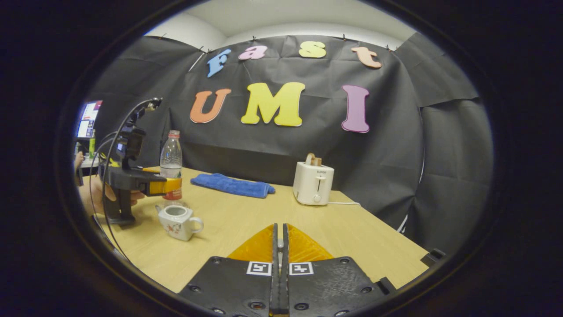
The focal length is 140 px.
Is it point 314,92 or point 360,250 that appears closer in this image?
point 360,250

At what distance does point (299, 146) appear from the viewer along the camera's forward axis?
2.383 feet

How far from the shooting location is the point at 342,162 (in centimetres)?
70.4

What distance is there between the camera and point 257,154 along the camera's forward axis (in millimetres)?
760

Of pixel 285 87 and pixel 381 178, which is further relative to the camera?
pixel 285 87

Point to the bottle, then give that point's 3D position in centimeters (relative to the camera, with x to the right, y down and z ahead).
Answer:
(171, 160), at (-26.3, -0.3, 25.2)

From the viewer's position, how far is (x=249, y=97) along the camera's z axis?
781mm

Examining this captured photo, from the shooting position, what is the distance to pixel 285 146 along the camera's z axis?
739 millimetres

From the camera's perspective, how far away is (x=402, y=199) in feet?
1.947

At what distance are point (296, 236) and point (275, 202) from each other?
411mm

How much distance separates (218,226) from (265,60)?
3.682ft

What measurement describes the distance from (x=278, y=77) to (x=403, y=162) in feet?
3.134

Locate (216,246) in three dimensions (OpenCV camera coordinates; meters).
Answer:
(-0.129, 0.181, 0.199)

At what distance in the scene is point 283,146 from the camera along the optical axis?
0.741 metres

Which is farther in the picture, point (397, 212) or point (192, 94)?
point (192, 94)

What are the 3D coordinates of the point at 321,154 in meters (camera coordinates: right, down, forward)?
(0.193, -0.042, 0.715)

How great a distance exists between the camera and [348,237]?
0.908 feet

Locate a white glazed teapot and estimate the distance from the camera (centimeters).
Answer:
(178, 222), 16.9 centimeters

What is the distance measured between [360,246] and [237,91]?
3.490ft
